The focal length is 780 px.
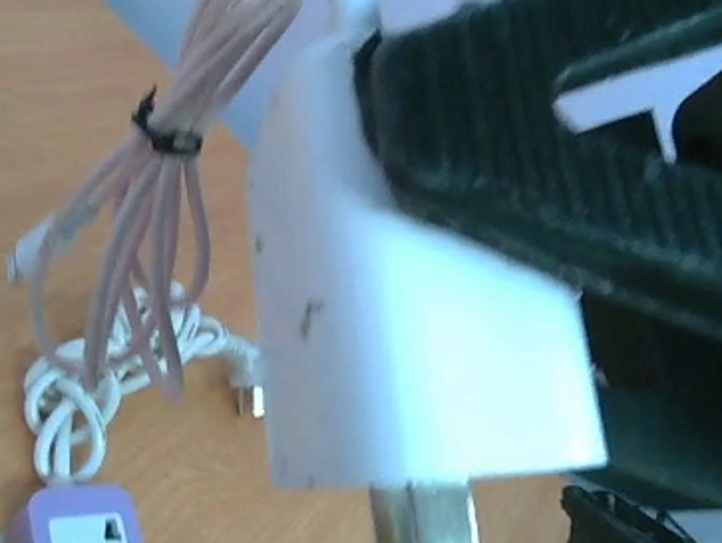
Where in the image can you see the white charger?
(414,349)

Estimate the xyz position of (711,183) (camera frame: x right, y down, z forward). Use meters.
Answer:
(0.029, -0.007, 0.068)

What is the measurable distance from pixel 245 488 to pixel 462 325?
0.385 m

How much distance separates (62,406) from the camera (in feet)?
1.187

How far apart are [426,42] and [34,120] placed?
0.516 metres

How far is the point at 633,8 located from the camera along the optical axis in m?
0.074

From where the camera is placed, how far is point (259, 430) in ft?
1.522

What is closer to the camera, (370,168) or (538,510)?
(370,168)

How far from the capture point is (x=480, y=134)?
67 mm

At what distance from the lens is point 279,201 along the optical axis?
7.8 centimetres

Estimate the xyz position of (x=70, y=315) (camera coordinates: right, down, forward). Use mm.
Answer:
(-166, 25, 430)

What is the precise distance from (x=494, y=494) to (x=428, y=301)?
0.528 metres

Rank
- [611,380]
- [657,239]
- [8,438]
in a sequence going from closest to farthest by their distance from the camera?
1. [657,239]
2. [611,380]
3. [8,438]

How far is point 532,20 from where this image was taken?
0.072m

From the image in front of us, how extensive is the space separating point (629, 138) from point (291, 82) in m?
0.085

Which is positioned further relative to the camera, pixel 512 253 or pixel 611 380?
pixel 611 380

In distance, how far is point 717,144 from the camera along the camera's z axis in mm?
134

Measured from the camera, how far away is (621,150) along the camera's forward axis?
68 millimetres
